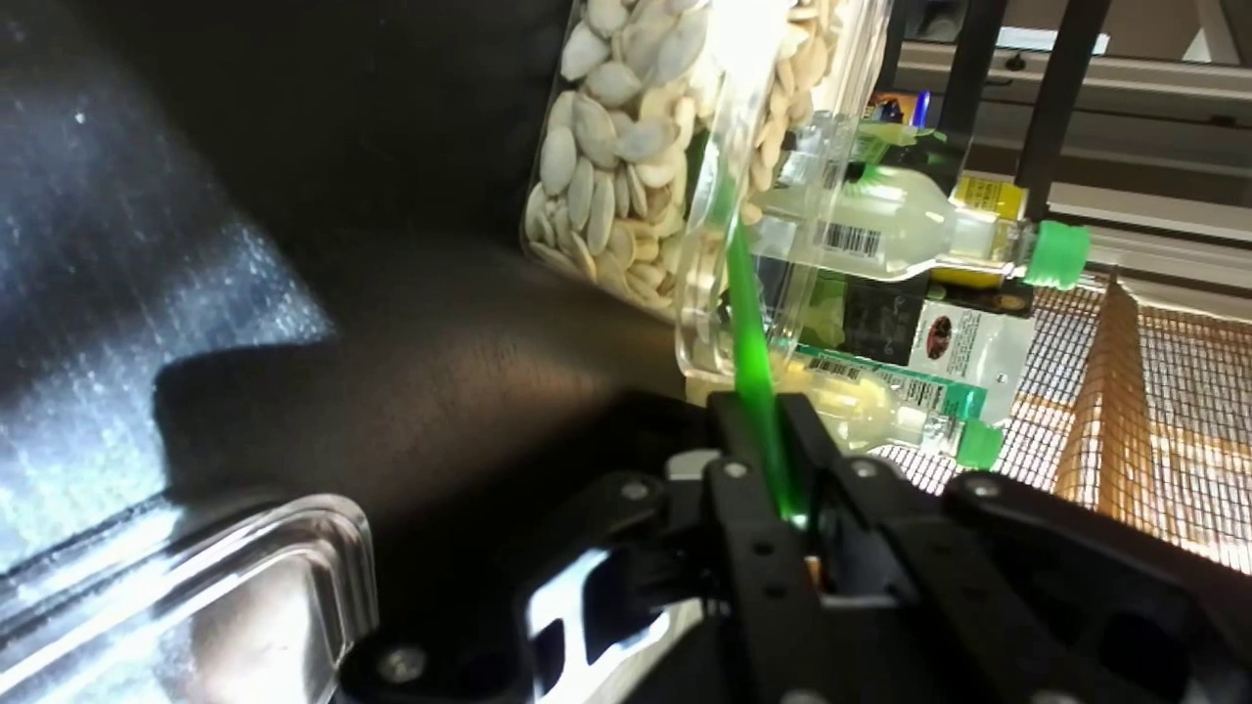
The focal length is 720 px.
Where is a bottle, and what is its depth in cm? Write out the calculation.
Pixel: (897, 233)
Edges: (913, 275), (929, 178)
Size in the image = √((929 − 913)² + (275 − 178)²) = 98 px
True size ≈ 4.1 cm
Distance from the camera = focal length × true size / size in the image = 720 × 4.1 / 98 = 30.1 cm
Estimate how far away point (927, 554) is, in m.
0.10
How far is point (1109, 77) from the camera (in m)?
2.71
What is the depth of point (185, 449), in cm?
13.2
